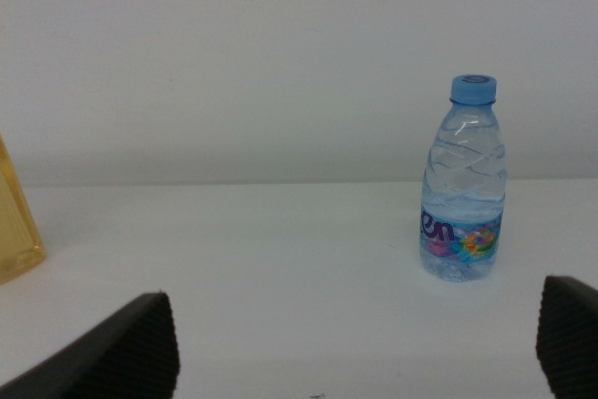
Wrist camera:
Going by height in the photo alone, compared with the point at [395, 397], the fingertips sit higher.
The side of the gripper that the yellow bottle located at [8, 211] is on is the left.
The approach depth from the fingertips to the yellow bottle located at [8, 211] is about 30.8 cm.
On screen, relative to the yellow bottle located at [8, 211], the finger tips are lower.
